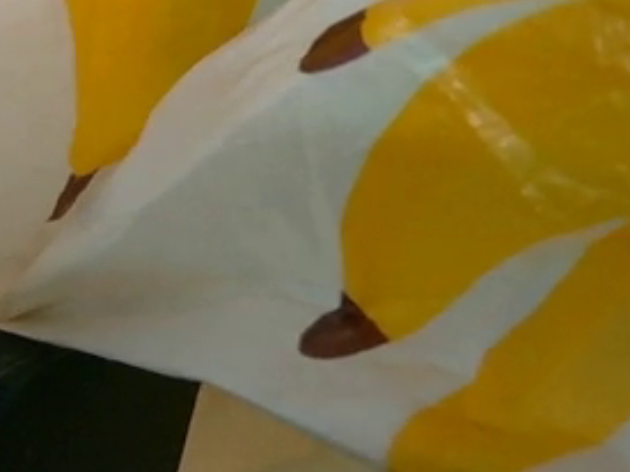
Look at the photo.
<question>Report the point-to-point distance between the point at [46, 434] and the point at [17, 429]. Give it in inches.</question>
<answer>0.3 inches.</answer>
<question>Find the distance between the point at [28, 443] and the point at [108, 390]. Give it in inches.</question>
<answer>0.7 inches.</answer>
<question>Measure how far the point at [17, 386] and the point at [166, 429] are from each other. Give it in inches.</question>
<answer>1.6 inches.</answer>
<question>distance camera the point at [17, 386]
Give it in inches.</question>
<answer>3.8 inches.</answer>
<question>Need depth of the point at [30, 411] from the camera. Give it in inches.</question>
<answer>3.8 inches.</answer>
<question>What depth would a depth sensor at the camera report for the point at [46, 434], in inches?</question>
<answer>4.0 inches.</answer>
